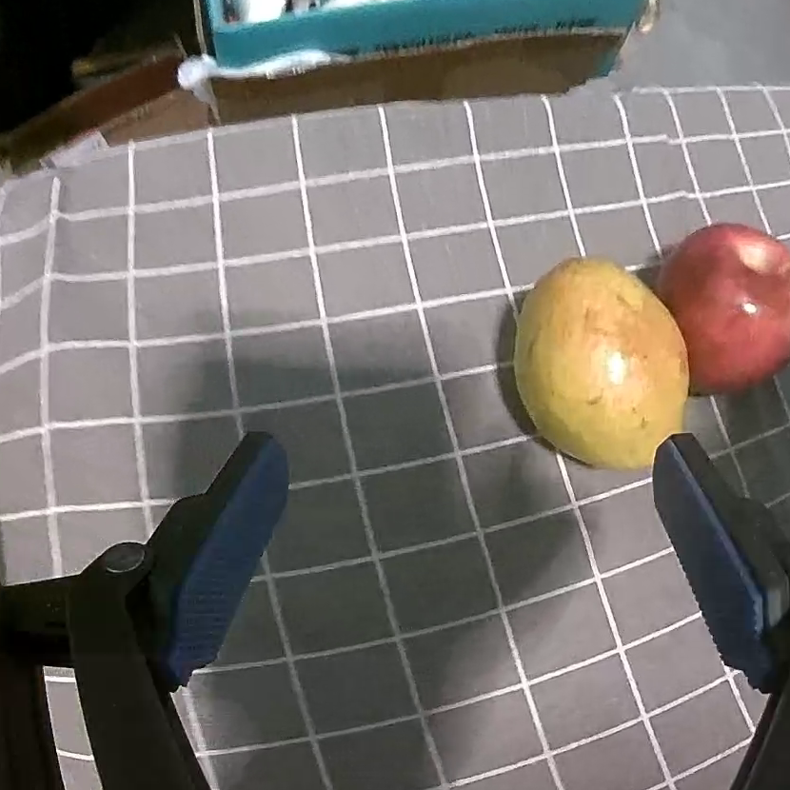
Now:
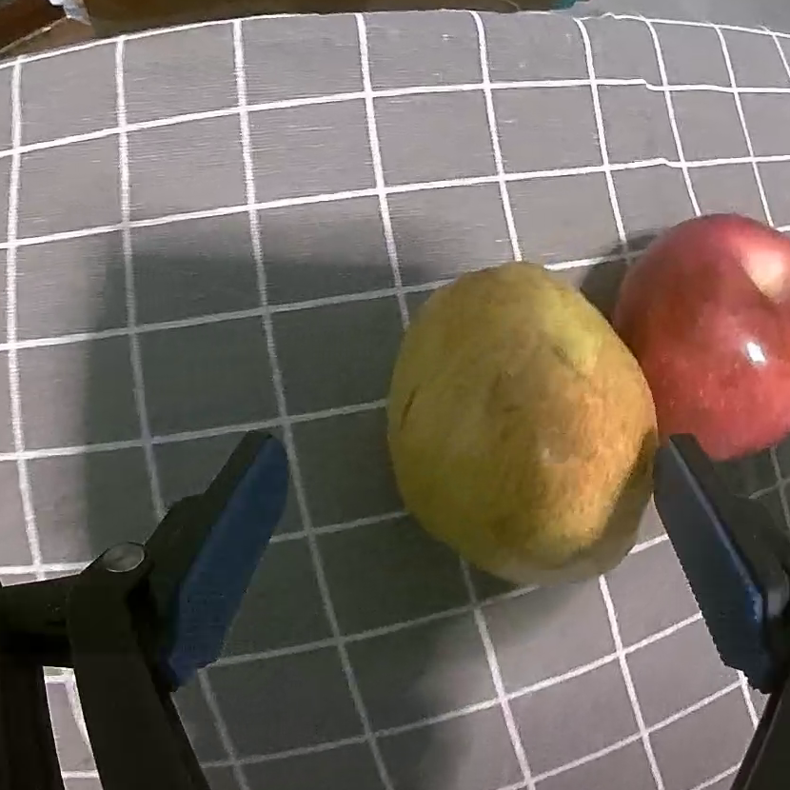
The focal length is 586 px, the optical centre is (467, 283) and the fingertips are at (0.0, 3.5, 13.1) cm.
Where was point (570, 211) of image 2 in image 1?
[620, 234]
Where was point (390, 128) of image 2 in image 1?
[490, 182]
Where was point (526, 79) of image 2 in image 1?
[580, 142]
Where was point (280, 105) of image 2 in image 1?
[409, 168]
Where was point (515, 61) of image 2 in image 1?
[569, 128]
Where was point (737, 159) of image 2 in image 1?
[740, 188]
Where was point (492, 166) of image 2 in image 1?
[564, 204]
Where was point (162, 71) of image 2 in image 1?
[316, 144]
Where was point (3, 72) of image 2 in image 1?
[198, 142]
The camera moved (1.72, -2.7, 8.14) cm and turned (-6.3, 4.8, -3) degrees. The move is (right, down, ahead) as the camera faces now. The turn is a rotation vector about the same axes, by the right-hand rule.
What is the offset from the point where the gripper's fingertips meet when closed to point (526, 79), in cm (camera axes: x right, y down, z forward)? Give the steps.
In image 1: (580, 142)
Lens distortion: too large to triangulate
Depth ≈ 19.6 cm
Right of the camera ≈ 2.1 cm
Down from the camera ≈ -7.2 cm
Offset = (right, down, depth) - fingertips = (2.1, -7.2, 19.6) - (0.0, 3.5, 13.1) = (2.1, -10.7, 6.5) cm
Between the fingers? no
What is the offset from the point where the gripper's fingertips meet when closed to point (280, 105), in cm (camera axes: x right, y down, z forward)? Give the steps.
In image 1: (409, 168)
Lens distortion: too large to triangulate
Depth ≈ 17.3 cm
Right of the camera ≈ -5.9 cm
Down from the camera ≈ -5.7 cm
Offset = (right, down, depth) - fingertips = (-5.9, -5.7, 17.3) - (0.0, 3.5, 13.1) = (-5.9, -9.2, 4.2) cm
Between the fingers? no
